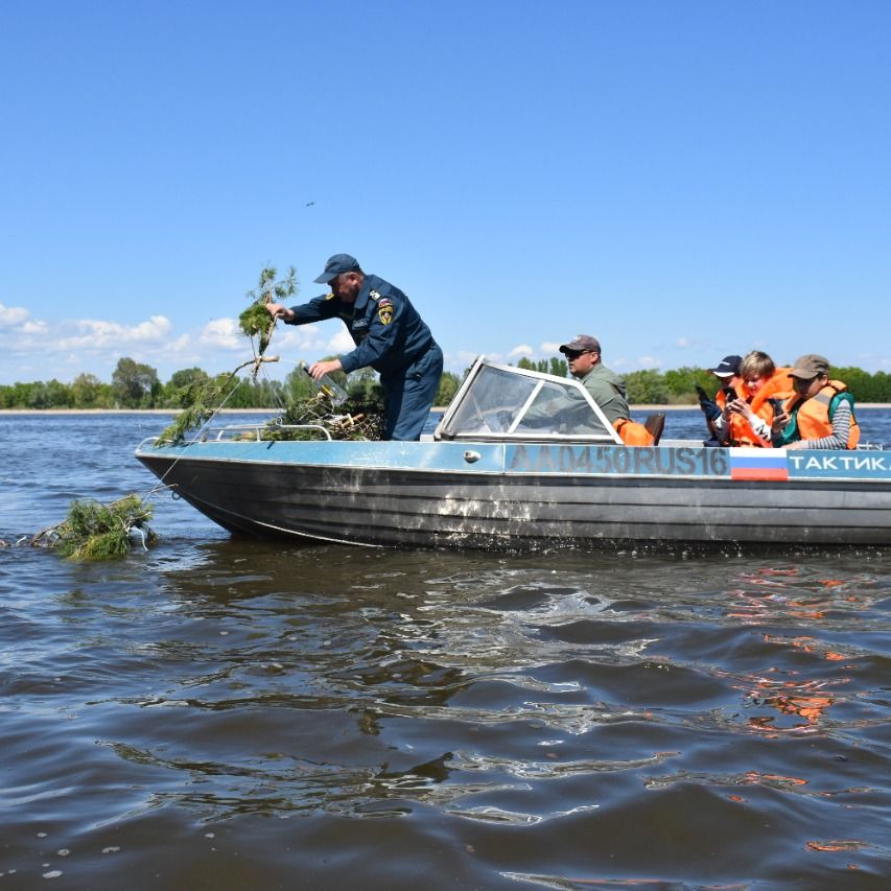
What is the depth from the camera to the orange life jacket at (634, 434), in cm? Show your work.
Edge pixels: (613, 422), (655, 443)
Physical size parallel to the image plane ≈ 43.3 cm
Apparent size = √((655 − 613)² + (443 − 422)²) = 47 px
Focal length ≈ 930 px
Depth = focal length × physical size / apparent size = 930 × 43.3 / 47 = 856.8 cm
